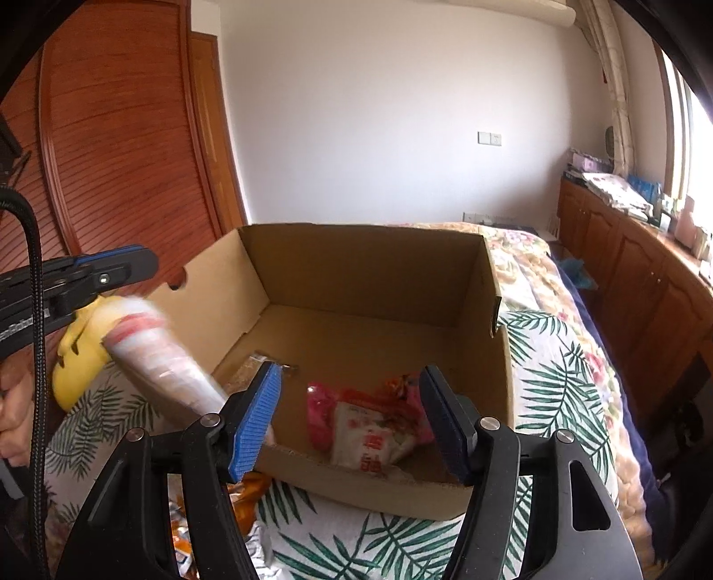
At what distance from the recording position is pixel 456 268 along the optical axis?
0.882ft

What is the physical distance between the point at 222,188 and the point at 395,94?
1.418 metres

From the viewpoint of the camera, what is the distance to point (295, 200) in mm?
2073

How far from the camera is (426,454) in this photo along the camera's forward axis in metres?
0.194

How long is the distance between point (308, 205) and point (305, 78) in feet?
3.307

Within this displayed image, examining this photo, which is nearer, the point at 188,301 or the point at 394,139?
the point at 188,301

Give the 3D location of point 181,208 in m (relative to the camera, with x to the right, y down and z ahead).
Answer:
(-0.691, -0.364, 0.938)

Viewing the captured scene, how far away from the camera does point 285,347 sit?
32.1 centimetres

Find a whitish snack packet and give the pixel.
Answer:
(163, 361)

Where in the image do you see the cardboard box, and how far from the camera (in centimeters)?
(365, 263), 30.4 centimeters

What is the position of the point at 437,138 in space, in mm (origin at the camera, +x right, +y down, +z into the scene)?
(592, -1052, 1546)

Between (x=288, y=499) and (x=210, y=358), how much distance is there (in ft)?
0.616

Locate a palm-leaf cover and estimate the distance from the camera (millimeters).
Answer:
(561,370), 235 millimeters

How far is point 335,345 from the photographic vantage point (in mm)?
316

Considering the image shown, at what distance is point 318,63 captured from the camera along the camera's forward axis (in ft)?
4.504

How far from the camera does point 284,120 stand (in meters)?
1.681

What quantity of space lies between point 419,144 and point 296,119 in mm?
898

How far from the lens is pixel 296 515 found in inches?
6.39

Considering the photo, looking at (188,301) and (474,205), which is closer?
(188,301)

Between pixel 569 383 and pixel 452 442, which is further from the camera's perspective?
pixel 569 383

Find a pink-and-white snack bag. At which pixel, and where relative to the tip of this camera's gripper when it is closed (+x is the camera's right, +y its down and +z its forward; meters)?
(365,428), offset (0.011, 0.063, 0.062)
